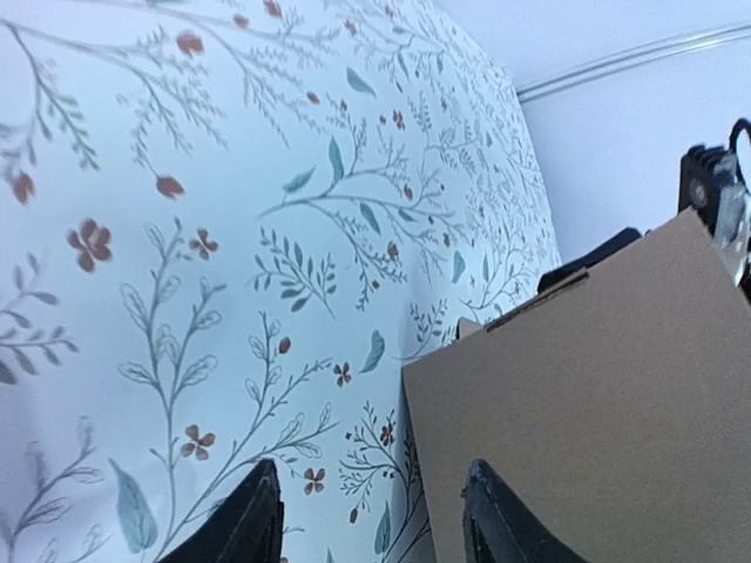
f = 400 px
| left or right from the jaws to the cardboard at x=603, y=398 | right |
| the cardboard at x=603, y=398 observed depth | 0.154 metres |
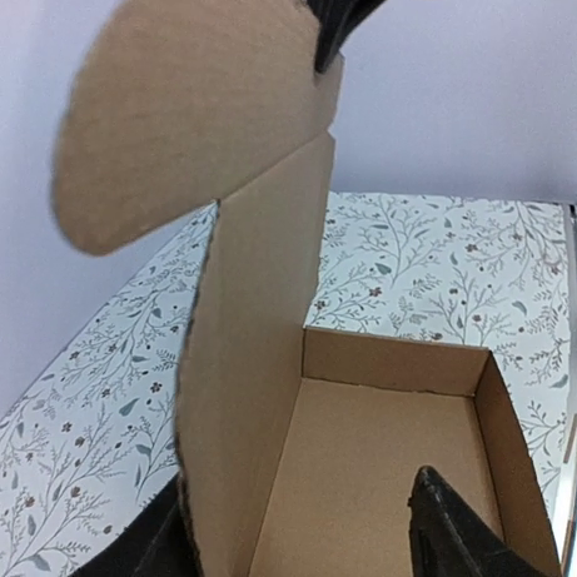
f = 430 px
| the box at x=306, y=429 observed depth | 0.376 metres |
